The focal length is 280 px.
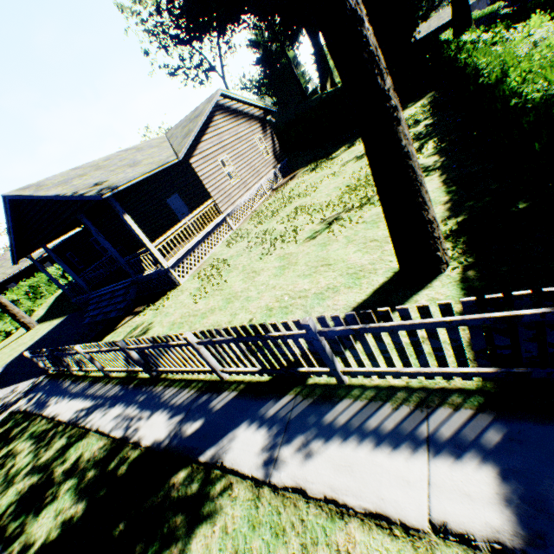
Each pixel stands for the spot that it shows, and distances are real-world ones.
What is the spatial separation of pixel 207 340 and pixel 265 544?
278 cm

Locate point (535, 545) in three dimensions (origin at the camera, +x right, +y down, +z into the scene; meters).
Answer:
(1.91, 1.99, 2.05)

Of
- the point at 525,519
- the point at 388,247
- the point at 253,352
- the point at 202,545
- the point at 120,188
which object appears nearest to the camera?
the point at 525,519

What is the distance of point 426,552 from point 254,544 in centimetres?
169

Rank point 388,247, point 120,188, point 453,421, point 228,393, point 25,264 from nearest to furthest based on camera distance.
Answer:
point 453,421, point 228,393, point 388,247, point 120,188, point 25,264

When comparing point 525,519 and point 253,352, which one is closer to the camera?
point 525,519

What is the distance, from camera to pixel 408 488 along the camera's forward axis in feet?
8.77

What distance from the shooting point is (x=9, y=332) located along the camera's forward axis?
90.3 ft

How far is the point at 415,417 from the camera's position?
10.3 ft

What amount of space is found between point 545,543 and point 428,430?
3.44ft

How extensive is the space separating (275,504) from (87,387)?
7566mm

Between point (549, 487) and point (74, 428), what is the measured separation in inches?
337

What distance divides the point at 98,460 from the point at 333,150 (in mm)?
21851

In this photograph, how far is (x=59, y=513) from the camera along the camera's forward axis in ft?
15.3

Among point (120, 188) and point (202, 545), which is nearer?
point (202, 545)

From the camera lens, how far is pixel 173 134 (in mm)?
16953

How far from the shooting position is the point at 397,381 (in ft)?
12.2

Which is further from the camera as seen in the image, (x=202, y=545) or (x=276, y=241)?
(x=276, y=241)

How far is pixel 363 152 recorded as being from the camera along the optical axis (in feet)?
50.8

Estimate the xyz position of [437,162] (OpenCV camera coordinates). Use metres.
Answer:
(5.27, -3.77, 9.09)

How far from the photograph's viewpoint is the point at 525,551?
2.05 metres

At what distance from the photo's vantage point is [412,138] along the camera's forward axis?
12852 millimetres

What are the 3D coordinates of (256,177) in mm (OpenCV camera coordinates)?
(-1364, -6647, 18578)
